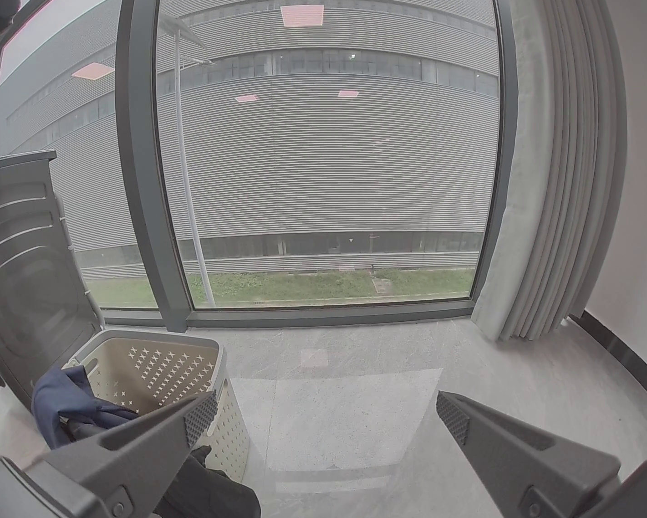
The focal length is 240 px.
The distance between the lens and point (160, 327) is 39 inches.
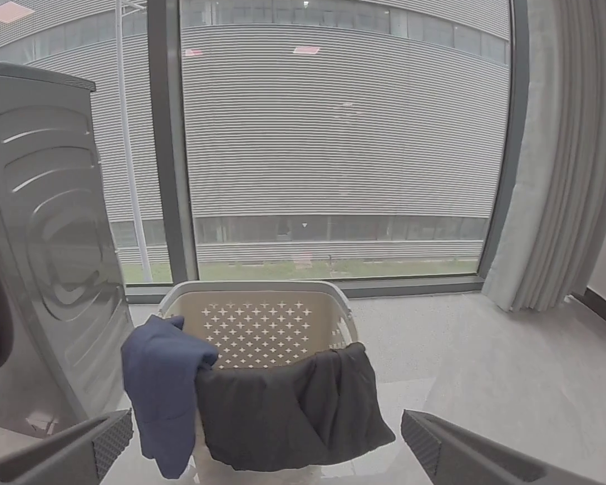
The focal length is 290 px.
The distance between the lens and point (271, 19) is 36 inches.
